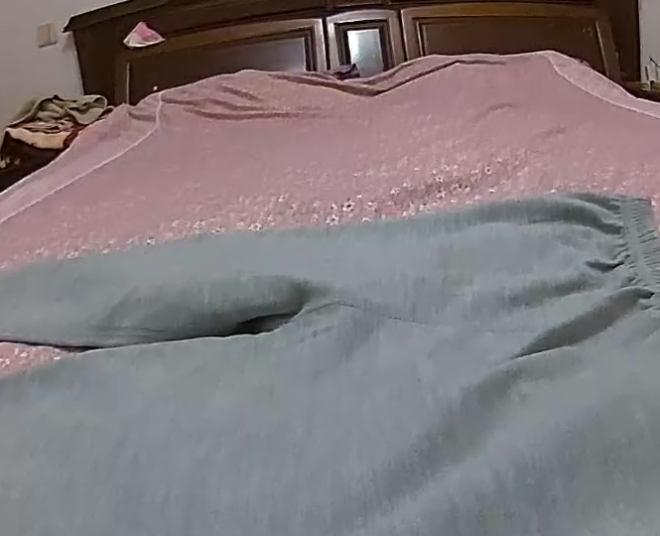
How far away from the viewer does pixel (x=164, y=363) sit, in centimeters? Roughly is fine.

Around 31cm

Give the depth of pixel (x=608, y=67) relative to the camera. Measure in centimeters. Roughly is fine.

Around 193cm

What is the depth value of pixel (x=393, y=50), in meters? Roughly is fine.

Around 1.96m

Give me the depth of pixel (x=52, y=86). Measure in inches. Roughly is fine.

Around 81in

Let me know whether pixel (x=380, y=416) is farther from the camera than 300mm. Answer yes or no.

No

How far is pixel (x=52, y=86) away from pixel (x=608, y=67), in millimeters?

Around 1991mm

